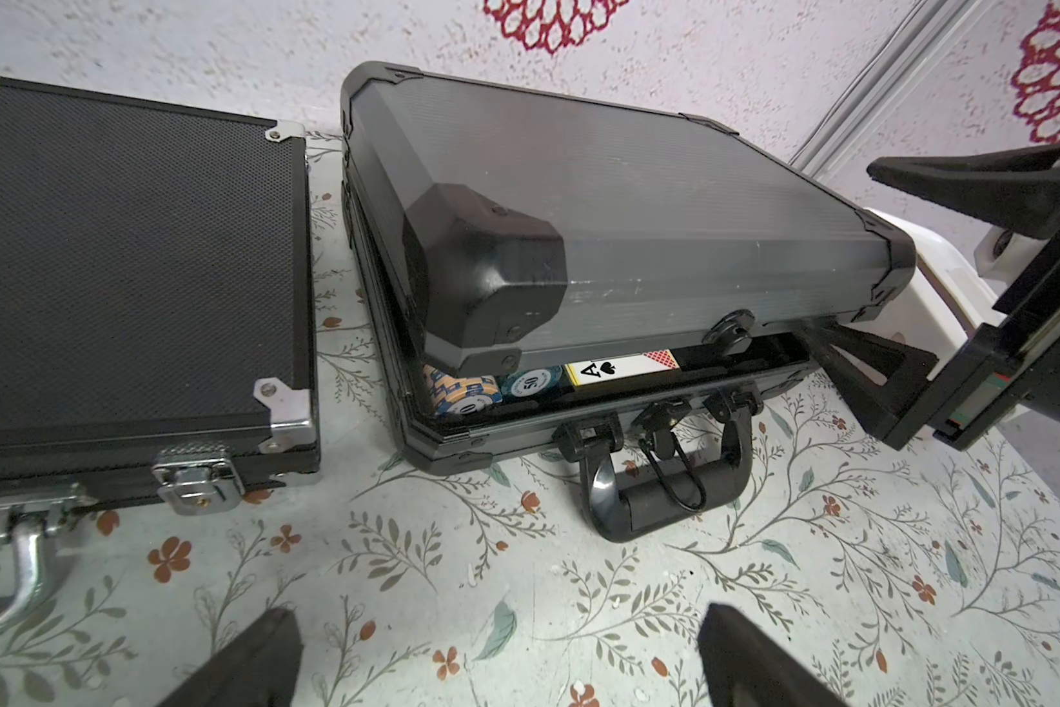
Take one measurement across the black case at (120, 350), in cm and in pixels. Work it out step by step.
Actual size ≈ 20.6 cm
Endpoints: (120, 97), (120, 506)
Size in the image = 506 - 97 = 409 px
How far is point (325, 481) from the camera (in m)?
0.219
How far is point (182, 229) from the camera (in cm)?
20.2
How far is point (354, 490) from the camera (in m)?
0.220
